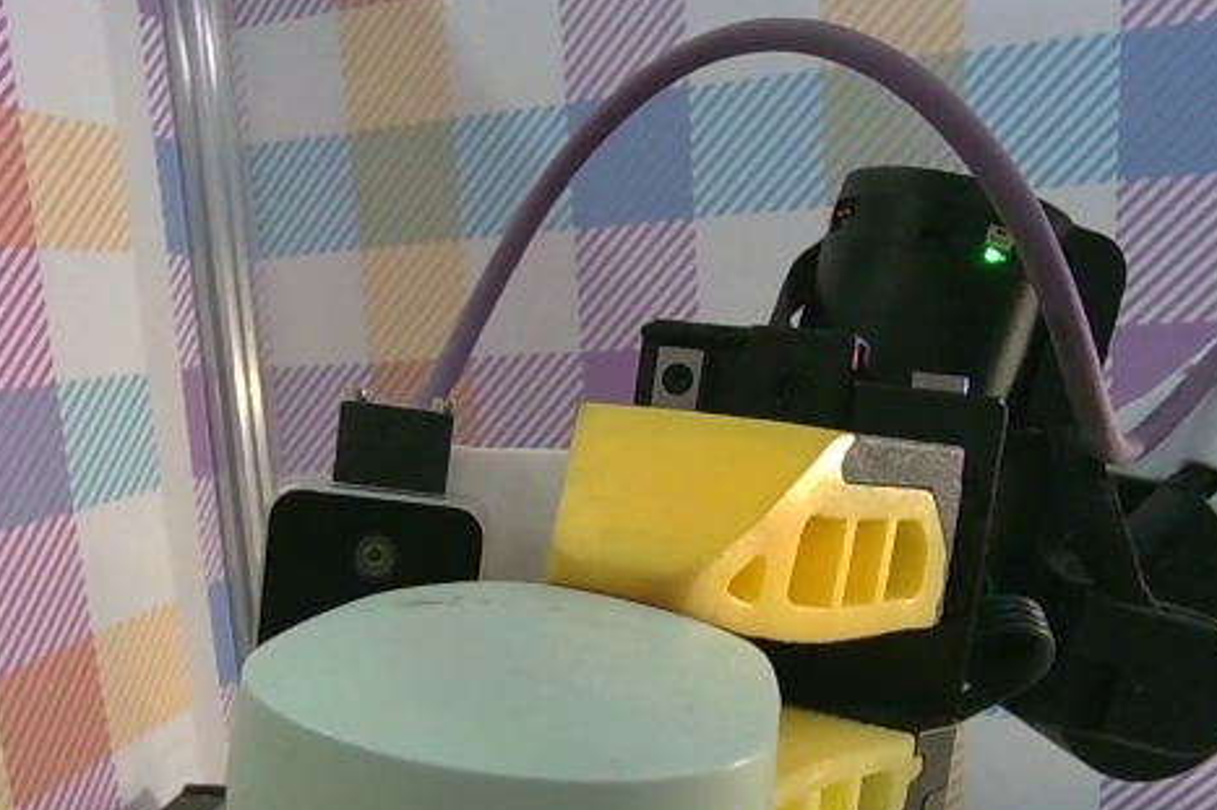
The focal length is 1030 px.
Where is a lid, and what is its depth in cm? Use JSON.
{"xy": [535, 746], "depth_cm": 6.6}
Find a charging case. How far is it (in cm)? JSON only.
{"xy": [501, 785], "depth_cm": 6.1}
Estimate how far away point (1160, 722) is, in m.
0.236
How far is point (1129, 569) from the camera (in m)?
0.238
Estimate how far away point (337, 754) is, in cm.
6.4
